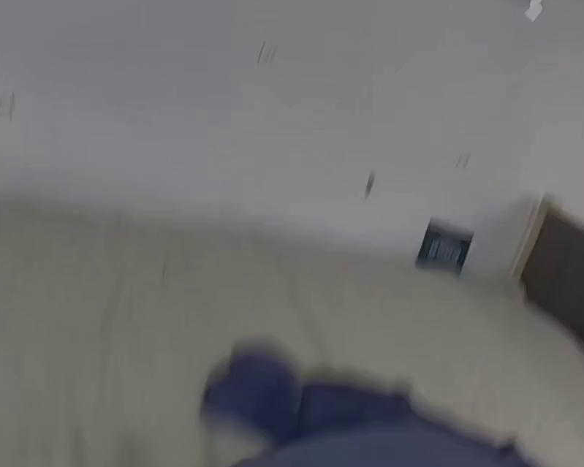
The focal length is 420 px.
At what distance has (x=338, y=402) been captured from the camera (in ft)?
1.427

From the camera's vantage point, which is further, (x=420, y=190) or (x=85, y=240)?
(x=420, y=190)

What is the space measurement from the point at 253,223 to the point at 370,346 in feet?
1.959

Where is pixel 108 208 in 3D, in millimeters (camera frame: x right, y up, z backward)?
(-477, 82, -1044)

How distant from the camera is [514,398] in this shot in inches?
24.50

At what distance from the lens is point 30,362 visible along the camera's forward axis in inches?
14.64

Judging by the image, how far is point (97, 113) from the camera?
96.6 centimetres

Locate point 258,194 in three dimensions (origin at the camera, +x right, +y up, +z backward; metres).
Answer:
(-0.086, 0.103, -1.126)

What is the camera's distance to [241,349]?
20.35 inches

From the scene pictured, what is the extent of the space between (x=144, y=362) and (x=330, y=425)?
22.1 centimetres

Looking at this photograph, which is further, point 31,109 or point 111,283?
point 31,109

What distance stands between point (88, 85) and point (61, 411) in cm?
87.3

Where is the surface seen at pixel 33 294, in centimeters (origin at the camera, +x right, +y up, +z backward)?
(-36.1, -7.2, -50.6)

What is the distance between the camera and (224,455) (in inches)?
13.43

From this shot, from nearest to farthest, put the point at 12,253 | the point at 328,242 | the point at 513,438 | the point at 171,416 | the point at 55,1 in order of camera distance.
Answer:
the point at 171,416
the point at 513,438
the point at 12,253
the point at 55,1
the point at 328,242

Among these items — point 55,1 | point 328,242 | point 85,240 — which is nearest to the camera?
point 85,240

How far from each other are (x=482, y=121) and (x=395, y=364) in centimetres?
91.0

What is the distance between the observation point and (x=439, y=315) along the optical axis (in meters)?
0.851

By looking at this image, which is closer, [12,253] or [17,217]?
[12,253]

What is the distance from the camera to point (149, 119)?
3.292ft

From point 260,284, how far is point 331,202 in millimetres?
504

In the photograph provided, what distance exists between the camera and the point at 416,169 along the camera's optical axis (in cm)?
120.3

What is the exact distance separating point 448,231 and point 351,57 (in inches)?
22.77
